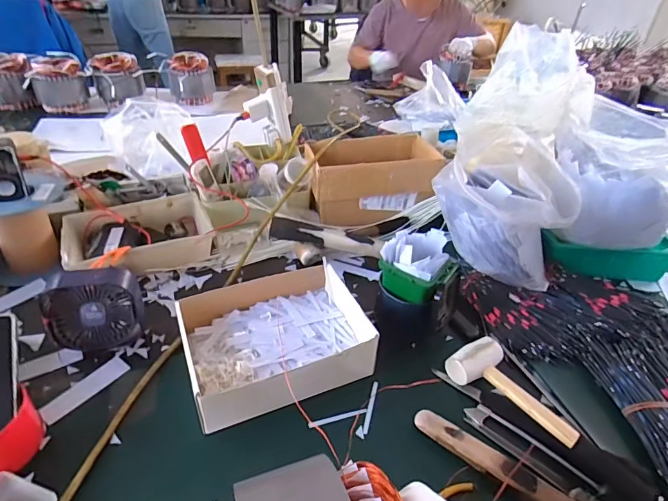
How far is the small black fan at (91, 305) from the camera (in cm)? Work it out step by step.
Endpoints: (39, 309), (144, 309)
Real span ≈ 15.1 cm
Apparent span = 144 − 39 = 105 px
Focal length ≈ 420 px
Depth = focal length × real span ÷ apparent span = 420 × 15.1 ÷ 105 = 60.4 cm
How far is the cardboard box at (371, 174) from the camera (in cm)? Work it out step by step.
Endpoints: (311, 176), (446, 164)
Real span ≈ 30.2 cm
Apparent span = √((446 − 311)² + (176 − 164)²) = 136 px
Depth = focal length × real span ÷ apparent span = 420 × 30.2 ÷ 136 = 93.3 cm
